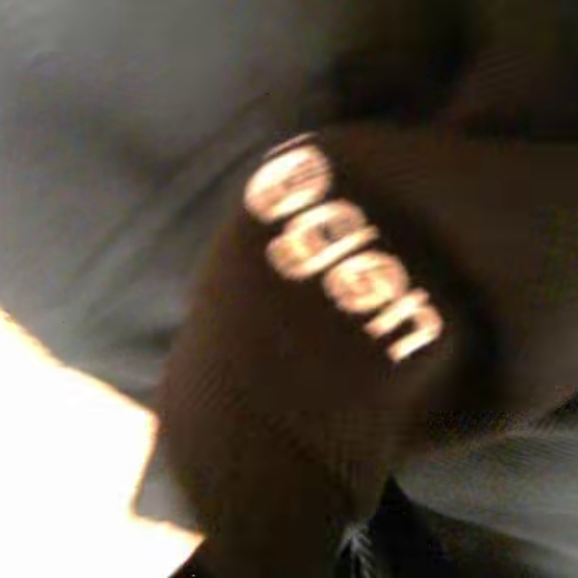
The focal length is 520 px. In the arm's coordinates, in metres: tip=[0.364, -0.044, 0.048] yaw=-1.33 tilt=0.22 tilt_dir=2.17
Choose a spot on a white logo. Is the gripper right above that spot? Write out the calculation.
White logo: at (326, 238)
Spot straight below the gripper: (360, 333)
Offset right in the image: about -0.004 m
Offset up in the image: about 0.036 m
Image right, in the arm's axes = (cos(yaw), sin(yaw)) = (cos(-1.33), sin(-1.33)) = (0.238, -0.971)
Image up, in the arm's axes = (-sin(yaw), cos(yaw)) = (0.971, 0.238)
Move = offset right * image right + offset up * image up = -0.004 * (0.238, -0.971) + 0.036 * (0.971, 0.238) = (0.034, 0.012) m
New position = tip + move = (0.364, -0.044) + (0.034, 0.012) = (0.398, -0.032) m
Length of the move = sqrt(0.034^2 + 0.012^2) = 0.036 m
Lined up (within 0.02 m)? 0.036 >= 0.02, so no
